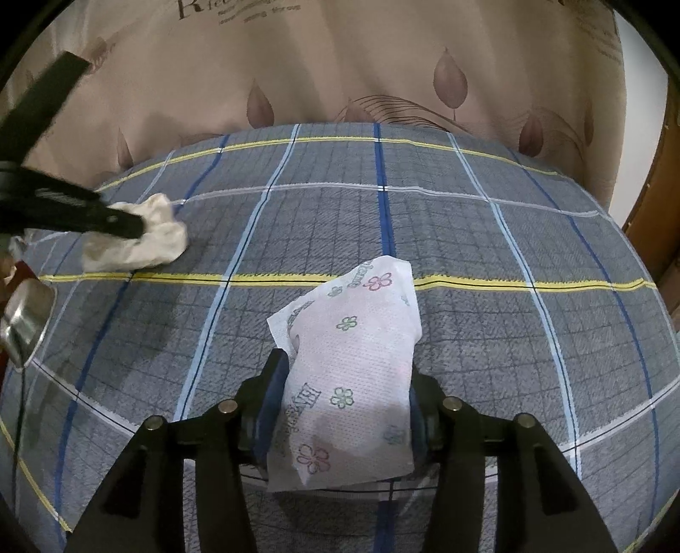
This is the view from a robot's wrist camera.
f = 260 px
The camera sees the spot at [459, 88] at a depth of 10 inches.
The beige leaf-print curtain near [340, 64] has a depth from the camera of 9 inches.
The sheet near [509, 277] lies at a distance from the beige leaf-print curtain near [340, 64] of about 12 inches.
Measured from the camera, the sheet near [509, 277] is 6 inches away.
The spot at [281, 70] lies at roughly 10 inches from the camera.
Taking depth into account, the spot at [328, 78] and the spot at [459, 88] are 7 inches apart.
The distance from the camera to the spot at [143, 403] is 4 inches.
The depth of the spot at [295, 241] is 7 inches.
